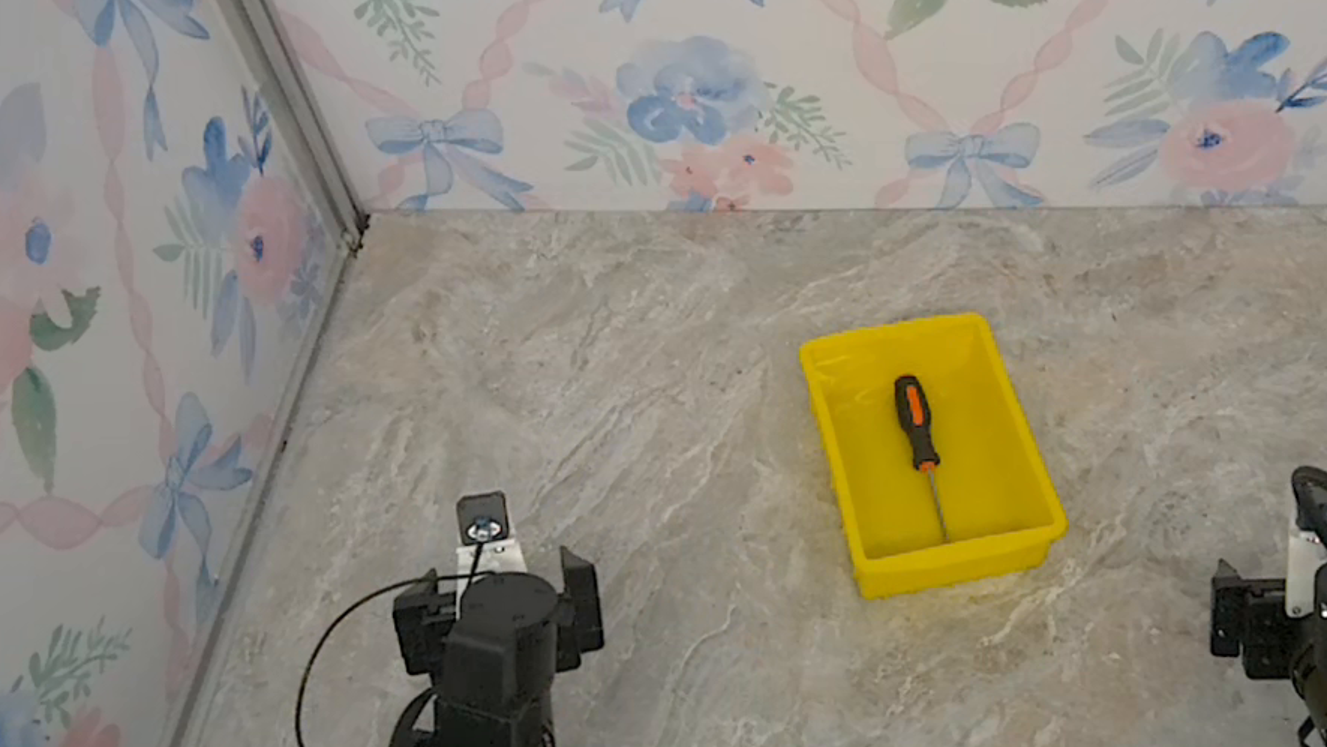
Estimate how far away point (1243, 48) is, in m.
1.10
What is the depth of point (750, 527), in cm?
99.0
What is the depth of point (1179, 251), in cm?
119.7
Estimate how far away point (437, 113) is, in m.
1.16
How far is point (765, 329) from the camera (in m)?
1.13
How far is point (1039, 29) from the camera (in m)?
1.08
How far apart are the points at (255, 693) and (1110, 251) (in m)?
0.90
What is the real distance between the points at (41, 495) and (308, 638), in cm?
23.9
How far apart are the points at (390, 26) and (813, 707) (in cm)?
74.4
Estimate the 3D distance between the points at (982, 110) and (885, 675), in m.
0.58
